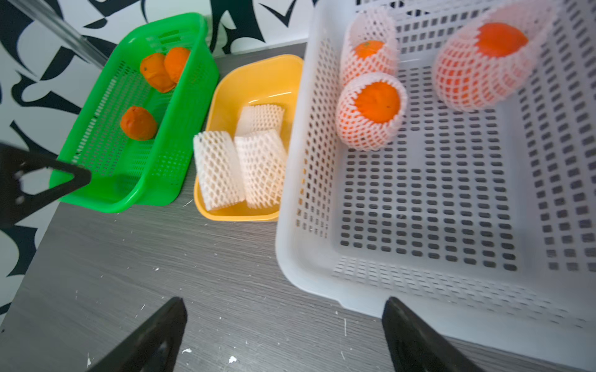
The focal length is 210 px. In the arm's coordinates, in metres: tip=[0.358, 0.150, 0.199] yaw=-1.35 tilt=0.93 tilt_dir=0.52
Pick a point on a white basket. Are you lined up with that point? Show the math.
White basket: at (322, 283)
Going straight down, the gripper lands at: (325, 297)
Error right in the picture ~ -0.001 m
Error up in the picture ~ 0.009 m
Picture right, in the arm's axes = (cos(yaw), sin(yaw)) = (cos(-1.35), sin(-1.35)) = (0.219, -0.976)
Picture up, in the arm's axes = (-sin(yaw), cos(yaw)) = (0.976, 0.219)
Move = error right * picture right + error up * picture up = -0.001 * (0.219, -0.976) + 0.009 * (0.976, 0.219) = (0.009, 0.003) m
Target = tip + move = (0.358, 0.150) + (0.009, 0.003) = (0.367, 0.153) m
Distance to move = sqrt(0.009**2 + 0.003**2) = 0.009 m
Lined up (within 0.02 m)? 0.009 < 0.02, so yes
